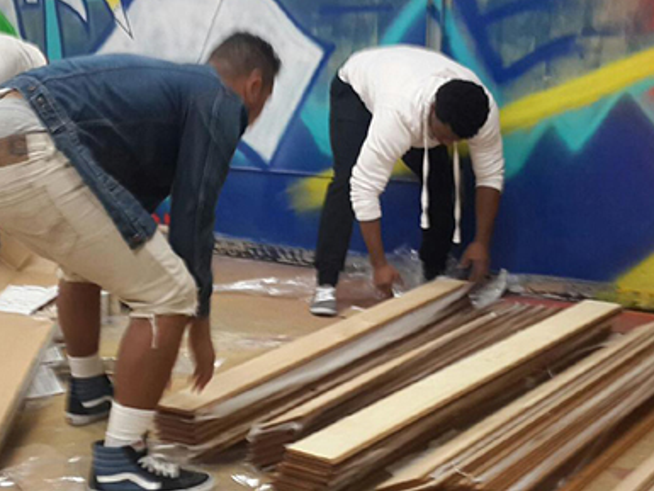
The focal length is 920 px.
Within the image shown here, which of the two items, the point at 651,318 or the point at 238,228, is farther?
the point at 238,228

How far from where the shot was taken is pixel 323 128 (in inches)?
157

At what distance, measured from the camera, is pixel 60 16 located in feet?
15.3

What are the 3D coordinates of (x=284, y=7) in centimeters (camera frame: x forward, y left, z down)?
(396, 18, -102)

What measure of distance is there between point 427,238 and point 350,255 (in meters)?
0.49

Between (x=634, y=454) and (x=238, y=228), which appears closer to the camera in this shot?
(x=634, y=454)

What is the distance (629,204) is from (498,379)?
3.97ft

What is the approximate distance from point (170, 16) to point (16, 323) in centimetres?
228

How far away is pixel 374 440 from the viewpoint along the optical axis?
1.97 metres

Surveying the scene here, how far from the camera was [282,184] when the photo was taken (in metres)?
4.16

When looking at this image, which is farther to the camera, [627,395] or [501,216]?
[501,216]

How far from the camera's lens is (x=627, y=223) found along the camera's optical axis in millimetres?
3335

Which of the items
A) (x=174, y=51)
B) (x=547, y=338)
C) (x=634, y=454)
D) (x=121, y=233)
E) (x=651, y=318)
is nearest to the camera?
(x=121, y=233)

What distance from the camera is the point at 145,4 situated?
4364 mm

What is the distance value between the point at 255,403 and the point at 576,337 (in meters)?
1.08

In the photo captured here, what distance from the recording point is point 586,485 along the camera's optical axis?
2.03 m

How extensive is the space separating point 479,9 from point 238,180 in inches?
55.2

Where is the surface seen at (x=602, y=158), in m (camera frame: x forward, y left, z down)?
(3.34, -0.96, -0.30)

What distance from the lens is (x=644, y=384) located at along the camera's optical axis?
2471mm

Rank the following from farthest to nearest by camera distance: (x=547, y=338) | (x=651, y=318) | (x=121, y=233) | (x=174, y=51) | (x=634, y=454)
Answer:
(x=174, y=51)
(x=651, y=318)
(x=547, y=338)
(x=634, y=454)
(x=121, y=233)

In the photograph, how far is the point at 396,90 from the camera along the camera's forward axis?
312 centimetres

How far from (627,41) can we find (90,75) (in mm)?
2068

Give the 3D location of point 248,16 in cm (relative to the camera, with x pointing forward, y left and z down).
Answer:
(406, 35, -102)
